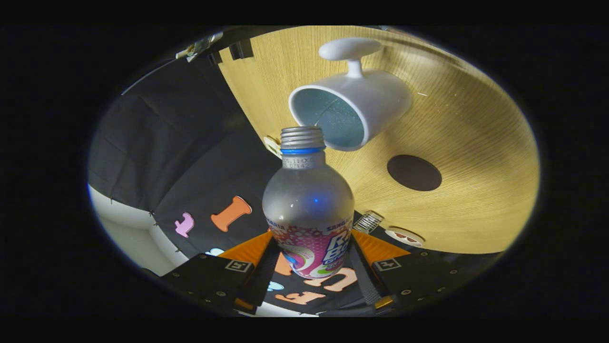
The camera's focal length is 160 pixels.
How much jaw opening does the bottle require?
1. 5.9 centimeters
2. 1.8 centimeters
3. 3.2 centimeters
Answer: 1
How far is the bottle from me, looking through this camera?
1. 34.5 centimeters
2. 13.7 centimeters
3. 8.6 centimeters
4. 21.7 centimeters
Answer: 3
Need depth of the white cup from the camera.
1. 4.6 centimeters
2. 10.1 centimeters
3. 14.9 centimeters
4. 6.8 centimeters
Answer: 4
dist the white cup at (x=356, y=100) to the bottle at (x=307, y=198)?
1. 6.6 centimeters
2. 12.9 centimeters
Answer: 1
